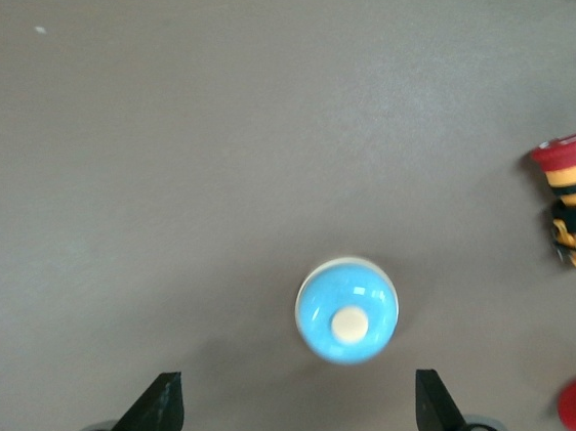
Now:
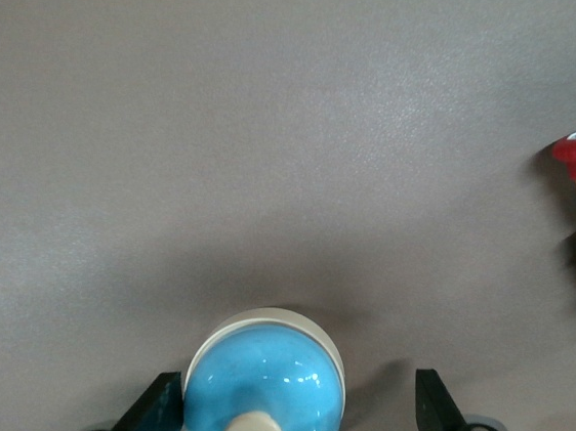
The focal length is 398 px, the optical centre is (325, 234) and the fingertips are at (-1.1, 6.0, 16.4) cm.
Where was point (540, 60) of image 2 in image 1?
[523, 98]
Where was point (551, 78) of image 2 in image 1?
[531, 109]
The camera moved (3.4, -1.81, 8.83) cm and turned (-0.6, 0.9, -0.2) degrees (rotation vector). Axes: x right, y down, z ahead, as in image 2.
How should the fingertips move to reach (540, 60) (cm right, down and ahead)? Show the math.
Match in image 1: (523, 98)
Lens distortion: small
Corrected for the turn = (523, 98) rotated by (0.6, -0.9, 0.2) degrees = (516, 95)
Parallax in y = 95 − 60 = 35 px
Pixels from centre = 95 − 234 = -139 px
Depth = (focal length × move down − pixels from centre × move ahead) ÷ parallax = (398 × (-1.81) − (-139) × 8.83) ÷ 35 = (-720.38 − (-1227.37)) ÷ 35 = 506.99 ÷ 35 = 14.5 cm
Right of the camera = (x − centre x) × depth ÷ focal length = (540 − 325) × 14.5 ÷ 398 = 7.8 cm
Down from the camera = (y − centre y) × depth ÷ focal length = (60 − 234) × 14.5 ÷ 398 = -6.3 cm
From the fingertips = (right, down, depth) − fingertips = (7.8, -6.3, 14.5) − (-1.1, 6.0, 16.4) = (8.9, -12.3, -1.9) cm
Would the fingertips close on that exact spot? no
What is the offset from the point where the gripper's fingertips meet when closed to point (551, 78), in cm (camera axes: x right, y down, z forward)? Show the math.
Match in image 1: (531, 109)
Lens distortion: small
Corrected for the turn = (531, 109) rotated by (0.6, -0.9, 0.2) degrees = (524, 106)
Parallax in y = 106 − 78 = 28 px
Pixels from centre = 106 − 234 = -128 px
Depth = (focal length × move down − pixels from centre × move ahead) ÷ parallax = (398 × (-1.81) − (-128) × 8.83) ÷ 28 = (-720.38 − (-1130.24)) ÷ 28 = 409.86 ÷ 28 = 14.6 cm
Right of the camera = (x − centre x) × depth ÷ focal length = (551 − 325) × 14.6 ÷ 398 = 8.3 cm
Down from the camera = (y − centre y) × depth ÷ focal length = (78 − 234) × 14.6 ÷ 398 = -5.7 cm
From the fingertips = (right, down, depth) − fingertips = (8.3, -5.7, 14.6) − (-1.1, 6.0, 16.4) = (9.4, -11.7, -1.8) cm
Would the fingertips close on that exact spot? no
